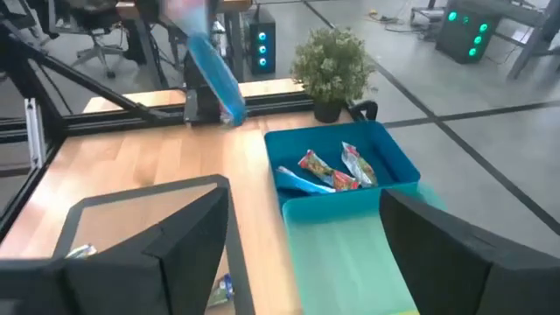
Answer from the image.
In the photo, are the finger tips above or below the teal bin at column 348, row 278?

Above.

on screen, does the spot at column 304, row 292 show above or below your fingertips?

Below.

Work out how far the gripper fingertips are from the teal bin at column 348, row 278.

0.36 m.

